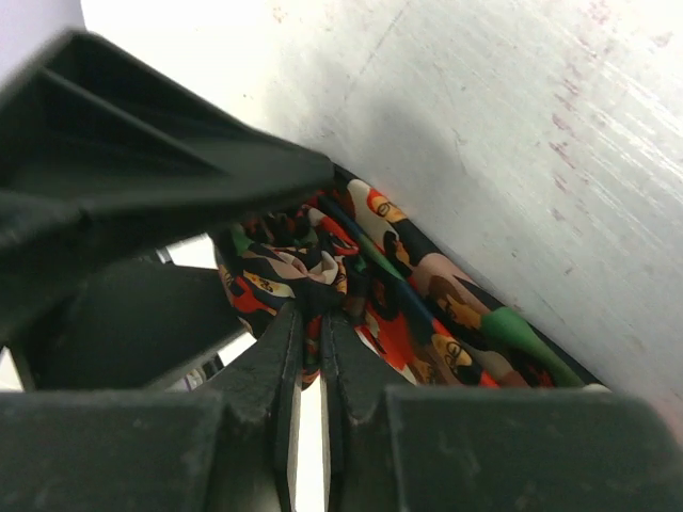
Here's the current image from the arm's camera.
(1) Distance of the spot at pixel x=413, y=78 from the lens?
Solution: 11.4 centimetres.
(2) Say the depth of the spot at pixel x=379, y=50.
Solution: 12.1 centimetres.
(3) Depth estimate for the spot at pixel x=379, y=105, please.
Solution: 12.7 centimetres.
(4) Not the pixel distance, the real one: how far is the spot at pixel x=211, y=326 from the spot at pixel x=413, y=78?
Solution: 10.7 centimetres.
(5) Check whether the distance from the camera to the spot at pixel x=614, y=227 is below 4 centimetres.
Solution: No.
(6) Which one is less deep in the scene, the spot at pixel x=211, y=326 or the spot at pixel x=20, y=159?
Solution: The spot at pixel x=20, y=159.
